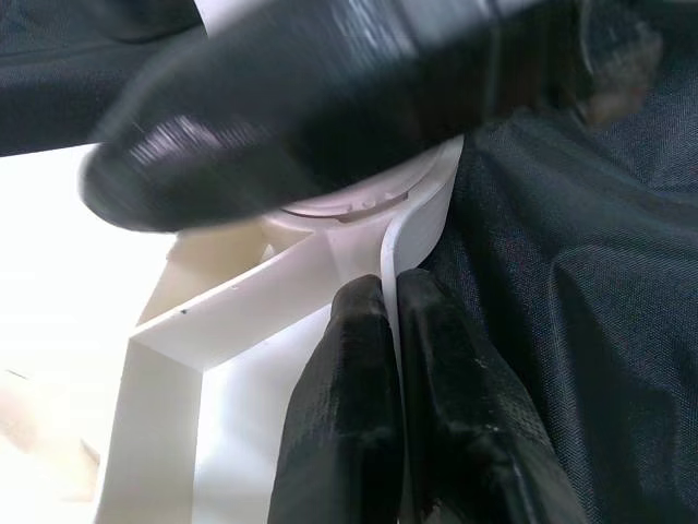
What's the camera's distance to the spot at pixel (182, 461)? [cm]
12.4

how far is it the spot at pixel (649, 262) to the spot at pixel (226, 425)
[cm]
12.3

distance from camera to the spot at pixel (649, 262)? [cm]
10.3

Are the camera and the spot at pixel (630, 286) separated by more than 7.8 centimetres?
yep

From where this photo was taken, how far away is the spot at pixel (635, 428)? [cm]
9.1

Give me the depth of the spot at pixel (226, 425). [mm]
135

